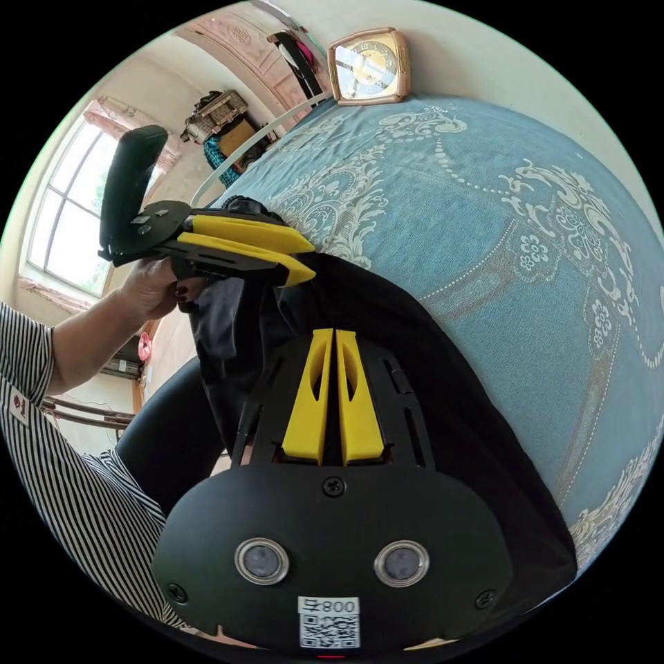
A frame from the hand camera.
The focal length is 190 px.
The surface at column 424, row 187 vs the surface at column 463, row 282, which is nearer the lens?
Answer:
the surface at column 463, row 282
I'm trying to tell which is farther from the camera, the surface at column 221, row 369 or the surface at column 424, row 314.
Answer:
the surface at column 221, row 369
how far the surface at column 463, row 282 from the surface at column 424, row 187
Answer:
approximately 0.154 meters
